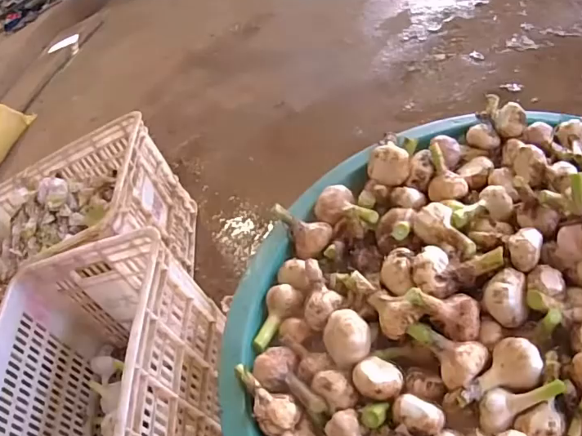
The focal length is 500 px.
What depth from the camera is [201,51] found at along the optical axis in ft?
6.05

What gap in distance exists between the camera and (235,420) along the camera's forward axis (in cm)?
55.3

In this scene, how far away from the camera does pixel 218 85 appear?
161.2cm

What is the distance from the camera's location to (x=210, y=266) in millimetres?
1066

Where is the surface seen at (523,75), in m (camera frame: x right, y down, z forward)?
(0.571, -0.380, 1.140)

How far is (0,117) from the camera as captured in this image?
1.96 meters

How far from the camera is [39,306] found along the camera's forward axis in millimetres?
846

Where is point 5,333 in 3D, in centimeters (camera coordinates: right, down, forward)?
(-50.8, 18.2, 76.3)

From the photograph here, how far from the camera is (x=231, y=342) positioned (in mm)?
625

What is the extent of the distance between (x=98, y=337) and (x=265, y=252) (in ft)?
1.46

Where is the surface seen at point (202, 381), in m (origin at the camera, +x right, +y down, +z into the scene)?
(-0.141, 0.248, 0.739)

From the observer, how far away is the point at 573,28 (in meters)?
1.21

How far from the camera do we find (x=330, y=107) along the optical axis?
132.1 cm
